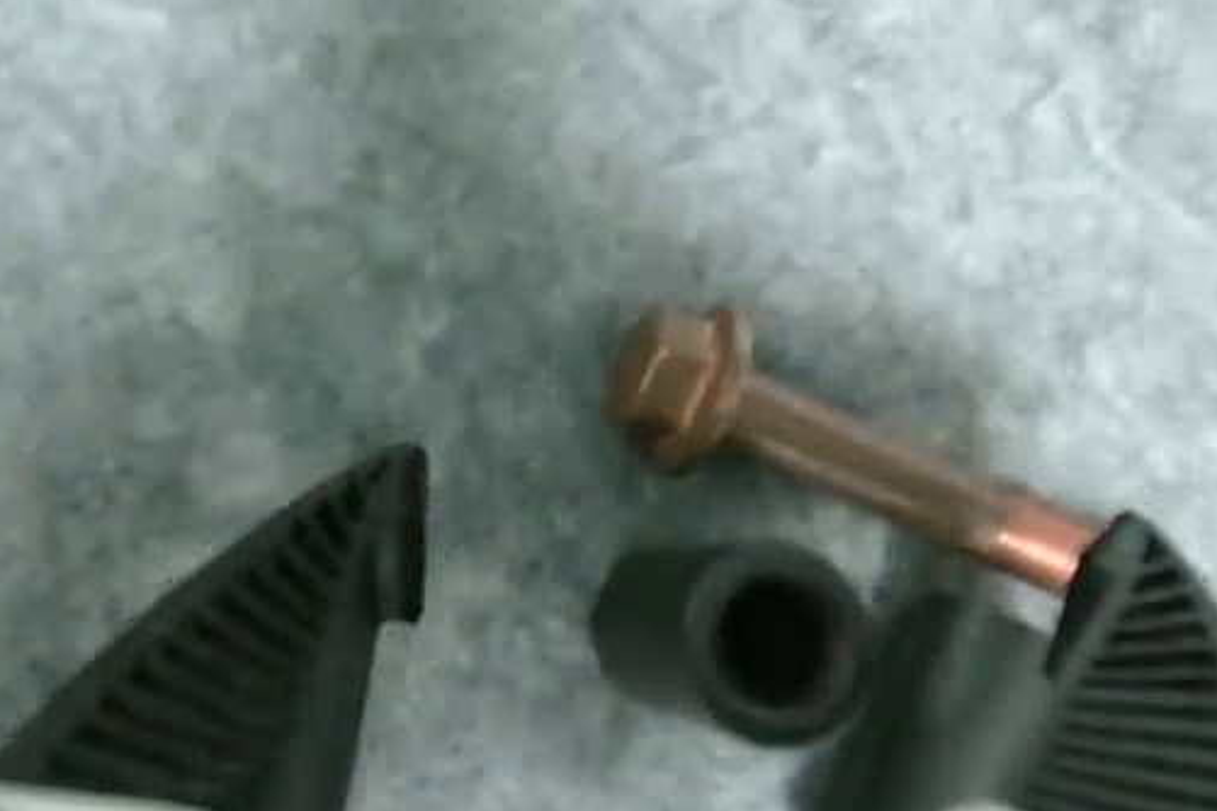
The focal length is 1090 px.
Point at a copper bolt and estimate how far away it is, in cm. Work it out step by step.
Location: (691, 394)
Edges: (622, 344), (995, 568)
Span in pixels = √((995 - 622)² + (568 - 344)²) = 435 px
True span ≈ 5.1 cm
Depth = focal length · true span / span in pixels = 1090 · 5.1 / 435 = 12.8 cm
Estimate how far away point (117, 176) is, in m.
0.128
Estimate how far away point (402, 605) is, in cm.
11.0
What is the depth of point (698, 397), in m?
0.122
